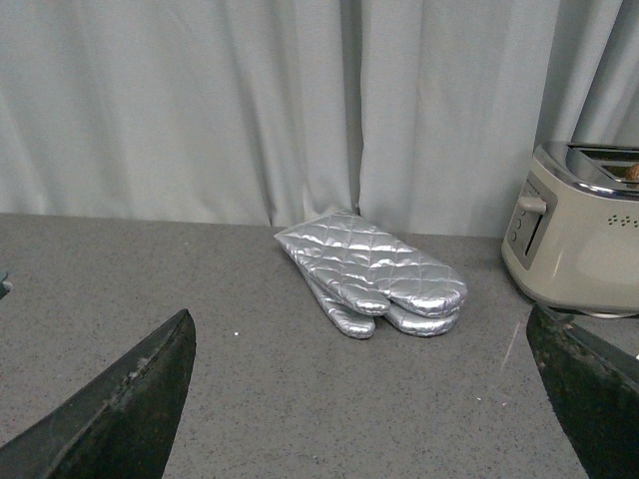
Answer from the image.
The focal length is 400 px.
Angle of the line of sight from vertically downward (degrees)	58 deg
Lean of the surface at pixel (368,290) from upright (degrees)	73 deg
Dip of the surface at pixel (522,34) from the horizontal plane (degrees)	89 deg
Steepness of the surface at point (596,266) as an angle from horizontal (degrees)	89 deg
